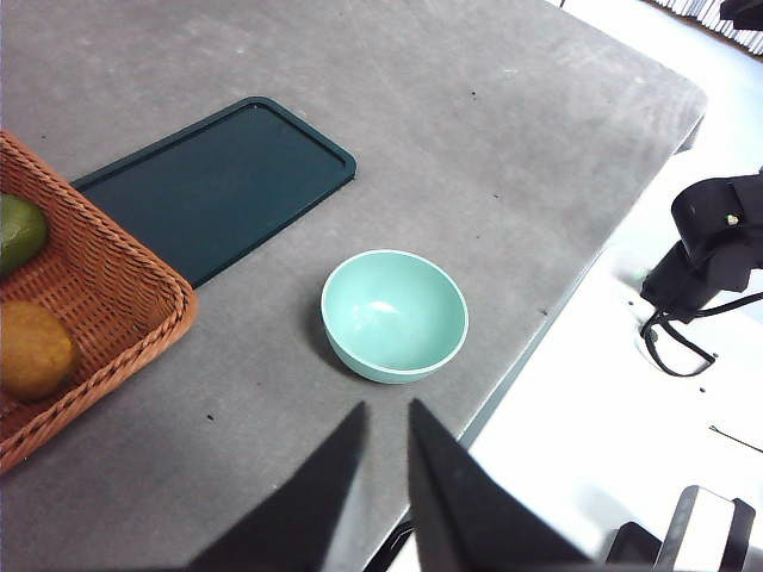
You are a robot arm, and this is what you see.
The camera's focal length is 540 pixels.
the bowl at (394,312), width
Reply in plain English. Looks like 0.122 m.
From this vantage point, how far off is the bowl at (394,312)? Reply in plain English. Close to 0.491 m.
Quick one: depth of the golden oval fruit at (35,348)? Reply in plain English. The camera is 0.355 m from the golden oval fruit at (35,348).
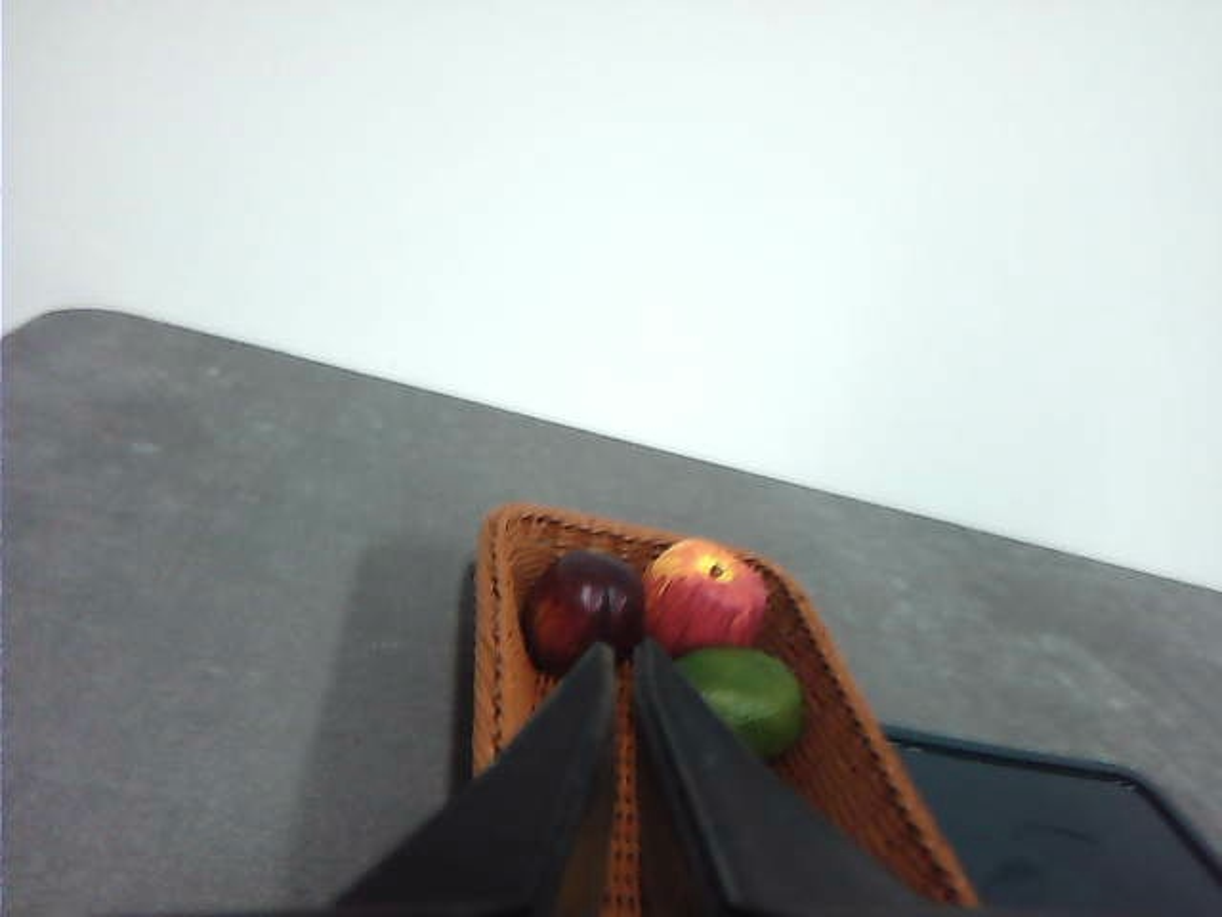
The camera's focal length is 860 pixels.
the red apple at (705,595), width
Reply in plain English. Looks like 0.068 m.
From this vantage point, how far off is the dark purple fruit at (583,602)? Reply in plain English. Close to 0.432 m.
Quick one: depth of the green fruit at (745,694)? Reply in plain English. The camera is 0.411 m from the green fruit at (745,694).
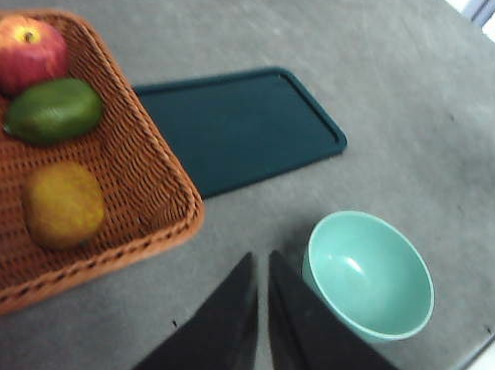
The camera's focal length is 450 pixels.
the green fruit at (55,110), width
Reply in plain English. Looks like 0.052 m.
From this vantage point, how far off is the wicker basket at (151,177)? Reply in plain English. Close to 0.397 m.
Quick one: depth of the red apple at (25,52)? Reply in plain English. The camera is 0.399 m from the red apple at (25,52).
